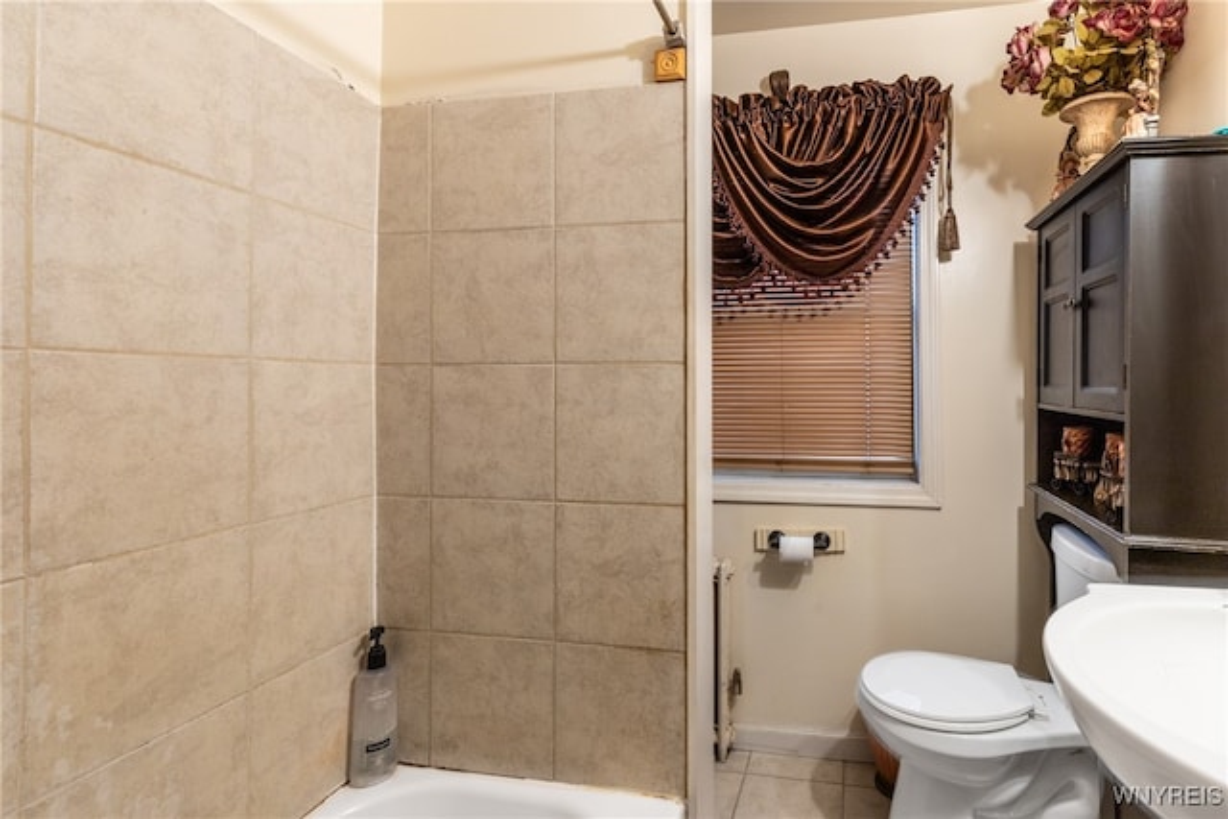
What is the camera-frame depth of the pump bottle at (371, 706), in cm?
125.0
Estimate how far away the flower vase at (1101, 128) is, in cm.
185.4
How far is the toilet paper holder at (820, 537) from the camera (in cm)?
235.5
